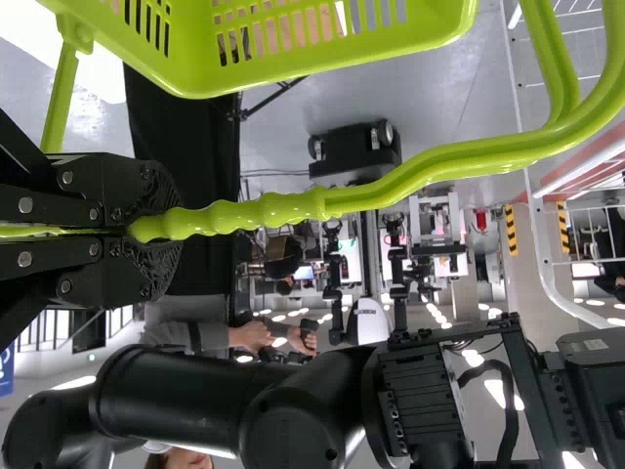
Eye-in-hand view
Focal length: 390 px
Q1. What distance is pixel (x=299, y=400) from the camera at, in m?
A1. About 0.246 m.

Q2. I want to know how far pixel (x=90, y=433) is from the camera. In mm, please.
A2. About 341 mm.

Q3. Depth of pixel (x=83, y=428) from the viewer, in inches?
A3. About 13.4 in.

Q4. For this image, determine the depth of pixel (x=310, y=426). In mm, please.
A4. About 238 mm.

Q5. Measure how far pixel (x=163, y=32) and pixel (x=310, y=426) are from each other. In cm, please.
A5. About 32.7 cm.

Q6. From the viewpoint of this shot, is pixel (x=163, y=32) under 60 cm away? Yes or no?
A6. Yes.

